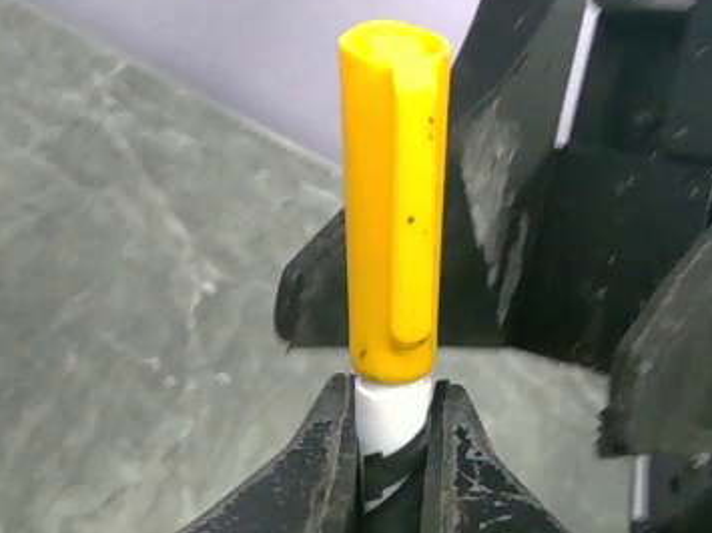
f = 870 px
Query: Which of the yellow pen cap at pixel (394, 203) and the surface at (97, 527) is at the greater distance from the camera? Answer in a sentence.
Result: Between the yellow pen cap at pixel (394, 203) and the surface at (97, 527), the object deeper in the scene is the surface at (97, 527).
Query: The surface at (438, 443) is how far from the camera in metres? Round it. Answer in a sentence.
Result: In camera coordinates, the surface at (438, 443) has a depth of 0.11 metres.
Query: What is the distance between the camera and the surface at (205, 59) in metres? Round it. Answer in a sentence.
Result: The picture puts the surface at (205, 59) at a depth of 0.78 metres.
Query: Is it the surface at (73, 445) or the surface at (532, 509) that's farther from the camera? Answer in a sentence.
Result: Between the surface at (73, 445) and the surface at (532, 509), the one lying at greater depth is the surface at (73, 445).
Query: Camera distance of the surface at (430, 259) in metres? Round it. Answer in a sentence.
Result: The surface at (430, 259) has a depth from the camera of 0.10 metres.
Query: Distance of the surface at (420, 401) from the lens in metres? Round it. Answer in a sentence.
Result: As far as I can tell, the surface at (420, 401) is 0.11 metres from the camera.
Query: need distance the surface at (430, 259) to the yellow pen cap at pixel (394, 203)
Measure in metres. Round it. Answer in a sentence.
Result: Measured point to point, the surface at (430, 259) and the yellow pen cap at pixel (394, 203) are 0.01 metres apart.
